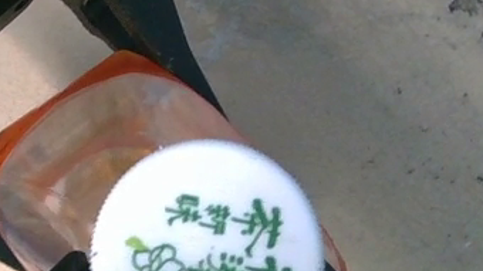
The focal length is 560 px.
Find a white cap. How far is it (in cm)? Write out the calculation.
Pixel: (208, 243)
Opposite edges: (91, 261), (323, 261)
Size in the image = 323 - 91 = 232 px
Actual size ≈ 2.8 cm
Distance = focal length · actual size / size in the image = 560 · 2.8 / 232 = 6.8 cm
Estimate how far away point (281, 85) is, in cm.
29.0
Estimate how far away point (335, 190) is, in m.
0.28
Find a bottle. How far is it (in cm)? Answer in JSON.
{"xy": [117, 146], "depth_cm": 12.7}
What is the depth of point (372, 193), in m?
0.28
